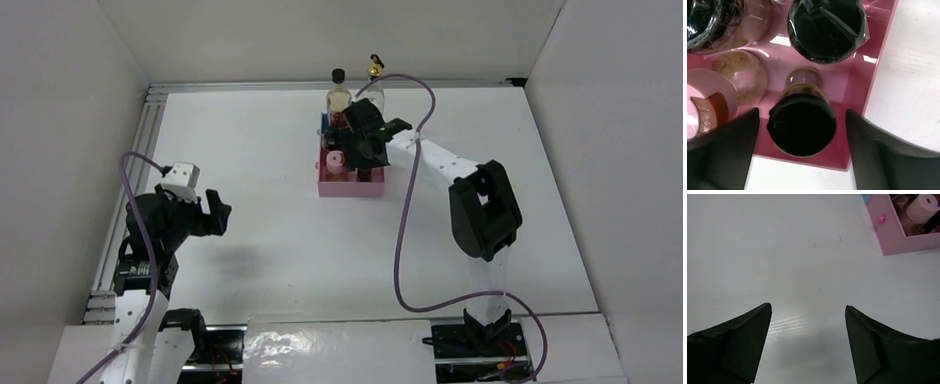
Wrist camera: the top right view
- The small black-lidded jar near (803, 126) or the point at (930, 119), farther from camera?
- the point at (930, 119)
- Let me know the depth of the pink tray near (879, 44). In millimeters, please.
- 143 millimeters
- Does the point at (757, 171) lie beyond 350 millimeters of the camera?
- no
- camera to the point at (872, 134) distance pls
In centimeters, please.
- 9.5 centimeters
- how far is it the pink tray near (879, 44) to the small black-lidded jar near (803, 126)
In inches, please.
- 3.3 inches
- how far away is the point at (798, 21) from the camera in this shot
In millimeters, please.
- 95 millimeters
